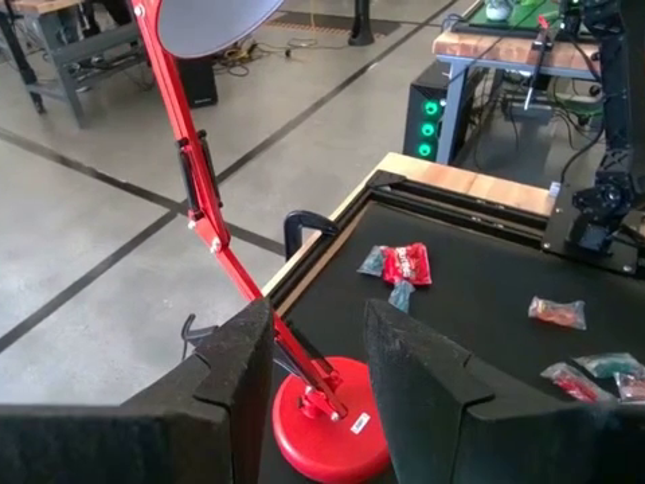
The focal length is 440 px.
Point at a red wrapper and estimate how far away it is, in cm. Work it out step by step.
Pixel: (407, 264)
Opposite edges: (384, 269), (428, 263)
Span in the image = √((428 − 384)² + (269 − 263)²) = 44 px
Real span ≈ 6.9 cm
Depth = focal length × real span ÷ span in the image = 440 × 6.9 ÷ 44 = 69.0 cm
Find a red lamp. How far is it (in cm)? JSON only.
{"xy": [327, 428], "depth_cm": 48.1}
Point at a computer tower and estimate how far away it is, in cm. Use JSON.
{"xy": [192, 73], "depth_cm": 330.6}
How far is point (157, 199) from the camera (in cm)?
249.1
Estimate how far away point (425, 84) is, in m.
2.143
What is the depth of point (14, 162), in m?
2.979
